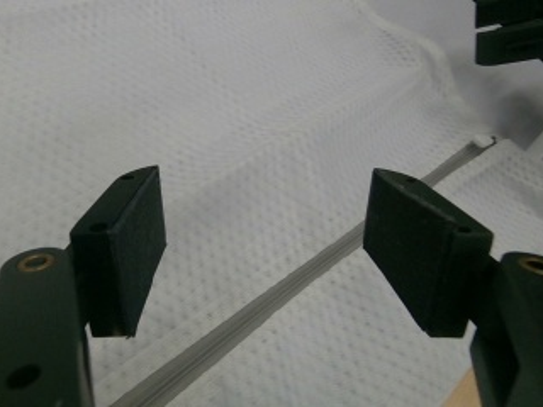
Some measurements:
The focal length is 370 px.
<question>Estimate, in the real 3D scene, the distance from the zipper located at (280, 289) to pixel (360, 43). (in centimeters)</question>
<answer>23.9</answer>
<question>Report the depth value at the zipper located at (280, 289). (in centimeters)</question>
<answer>19.2</answer>
<question>How far does the camera sit from pixel (106, 368)? (in centimeters)</question>
<answer>14.8</answer>
<question>Identify the one closer to the camera: pixel (151, 351) or pixel (326, 241).</question>
<answer>pixel (151, 351)</answer>
<question>Does pixel (470, 73) sit beyond the 60 centimetres mark from the camera? Return a boolean.</question>
<answer>False</answer>
